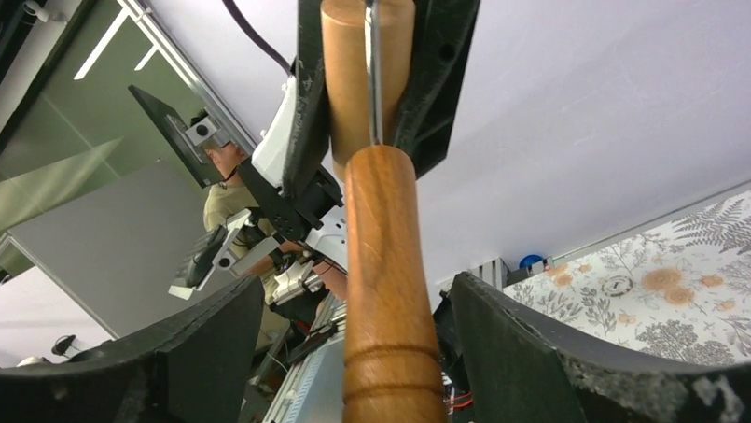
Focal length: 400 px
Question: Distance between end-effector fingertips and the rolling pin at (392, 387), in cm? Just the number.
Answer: 5.4

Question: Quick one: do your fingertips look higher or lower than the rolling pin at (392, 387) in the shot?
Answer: higher

